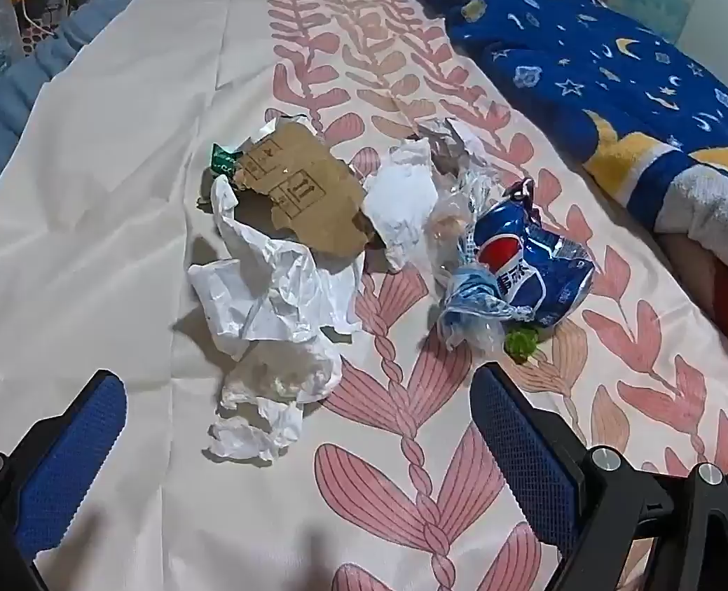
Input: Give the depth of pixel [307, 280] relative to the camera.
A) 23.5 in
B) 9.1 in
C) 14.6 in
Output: B
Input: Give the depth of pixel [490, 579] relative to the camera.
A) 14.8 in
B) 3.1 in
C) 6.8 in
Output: C
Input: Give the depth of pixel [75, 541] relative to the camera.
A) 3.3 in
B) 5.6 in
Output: B
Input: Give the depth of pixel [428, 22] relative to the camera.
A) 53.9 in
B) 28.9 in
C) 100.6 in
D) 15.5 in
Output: B
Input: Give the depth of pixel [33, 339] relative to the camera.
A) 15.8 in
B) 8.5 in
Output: B
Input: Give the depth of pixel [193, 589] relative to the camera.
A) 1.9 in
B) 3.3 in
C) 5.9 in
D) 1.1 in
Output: C
